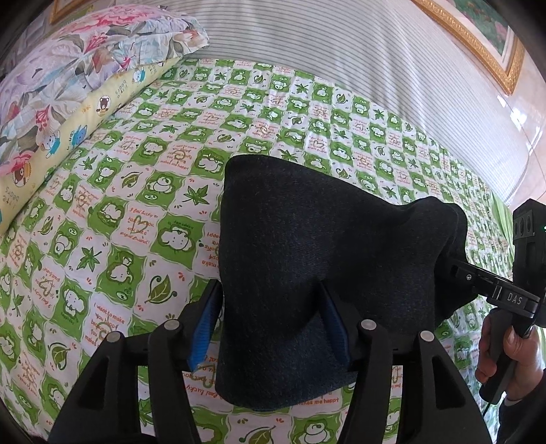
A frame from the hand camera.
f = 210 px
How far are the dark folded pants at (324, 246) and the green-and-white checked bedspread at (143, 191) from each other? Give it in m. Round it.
0.17 meters
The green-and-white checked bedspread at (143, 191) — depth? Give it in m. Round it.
0.17 meters
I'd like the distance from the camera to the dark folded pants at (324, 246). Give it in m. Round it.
0.11 meters
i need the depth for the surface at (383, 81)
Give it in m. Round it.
0.31 meters
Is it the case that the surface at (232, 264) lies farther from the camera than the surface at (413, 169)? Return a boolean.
false
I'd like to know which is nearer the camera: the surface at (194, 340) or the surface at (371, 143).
the surface at (194, 340)
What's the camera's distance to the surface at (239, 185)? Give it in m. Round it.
0.12 meters
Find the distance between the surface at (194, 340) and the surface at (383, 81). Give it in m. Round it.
0.50 meters
